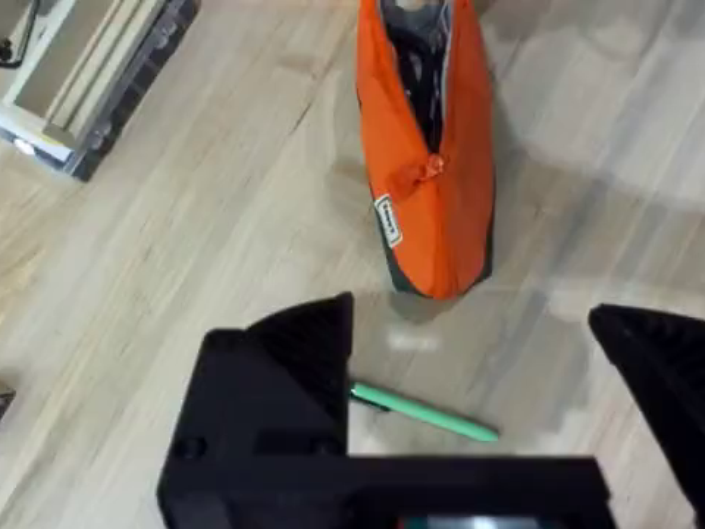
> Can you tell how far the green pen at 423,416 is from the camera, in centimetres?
40.7
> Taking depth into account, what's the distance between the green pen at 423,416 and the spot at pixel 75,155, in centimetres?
35.5
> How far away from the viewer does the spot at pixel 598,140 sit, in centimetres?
43.4
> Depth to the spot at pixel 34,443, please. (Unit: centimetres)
44.1
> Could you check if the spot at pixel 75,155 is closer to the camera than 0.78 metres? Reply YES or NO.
YES
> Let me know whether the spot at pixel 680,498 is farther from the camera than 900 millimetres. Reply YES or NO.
NO
